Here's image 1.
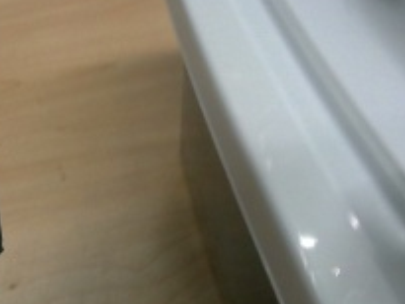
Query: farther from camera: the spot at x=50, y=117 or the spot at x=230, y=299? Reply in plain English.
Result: The spot at x=50, y=117 sits farther back.
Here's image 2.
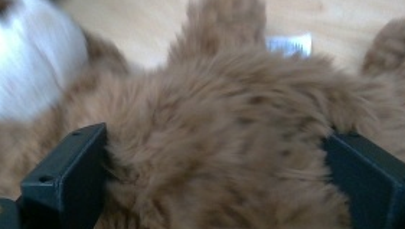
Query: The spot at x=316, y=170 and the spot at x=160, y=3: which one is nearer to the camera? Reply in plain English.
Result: I'd say the spot at x=316, y=170.
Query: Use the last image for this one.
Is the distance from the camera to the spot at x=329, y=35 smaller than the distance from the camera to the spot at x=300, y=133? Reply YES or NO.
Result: NO.
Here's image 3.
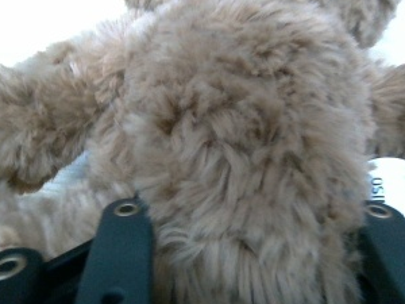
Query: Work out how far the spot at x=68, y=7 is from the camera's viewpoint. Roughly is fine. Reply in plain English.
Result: Looks like 22 centimeters.
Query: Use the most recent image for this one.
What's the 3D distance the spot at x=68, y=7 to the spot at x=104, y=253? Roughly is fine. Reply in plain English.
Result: Straight line: 22 centimeters.
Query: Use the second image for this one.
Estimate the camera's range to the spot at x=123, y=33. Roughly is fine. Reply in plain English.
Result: Around 24 centimeters.
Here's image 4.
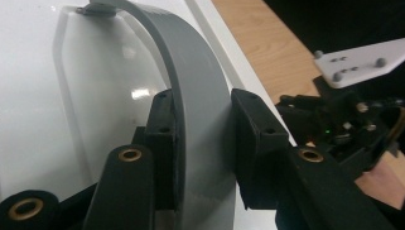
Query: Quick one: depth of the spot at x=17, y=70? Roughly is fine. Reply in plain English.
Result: The depth is 15 centimeters.
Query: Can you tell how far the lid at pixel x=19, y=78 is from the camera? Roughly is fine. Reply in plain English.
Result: Close to 14 centimeters.
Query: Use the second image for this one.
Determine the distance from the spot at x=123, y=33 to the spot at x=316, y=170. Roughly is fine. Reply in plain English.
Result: 19 centimeters or so.
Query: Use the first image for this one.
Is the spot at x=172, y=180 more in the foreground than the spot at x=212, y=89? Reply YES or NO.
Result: NO.
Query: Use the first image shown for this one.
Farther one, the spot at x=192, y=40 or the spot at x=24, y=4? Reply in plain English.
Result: That's the spot at x=24, y=4.
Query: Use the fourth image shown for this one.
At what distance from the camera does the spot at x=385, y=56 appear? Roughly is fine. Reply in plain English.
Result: Roughly 22 centimeters from the viewpoint.
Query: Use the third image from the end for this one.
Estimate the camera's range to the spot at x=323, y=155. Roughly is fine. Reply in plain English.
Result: Estimated at 10 centimeters.
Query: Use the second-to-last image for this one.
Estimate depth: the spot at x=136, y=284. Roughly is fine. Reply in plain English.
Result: The depth is 6 centimeters.
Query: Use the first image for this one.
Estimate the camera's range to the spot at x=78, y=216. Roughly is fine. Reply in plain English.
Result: Somewhere near 24 centimeters.
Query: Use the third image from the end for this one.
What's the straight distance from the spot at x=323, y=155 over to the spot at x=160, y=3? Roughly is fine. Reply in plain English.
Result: I'd say 19 centimeters.
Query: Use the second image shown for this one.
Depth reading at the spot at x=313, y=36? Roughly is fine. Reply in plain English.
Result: 22 centimeters or so.
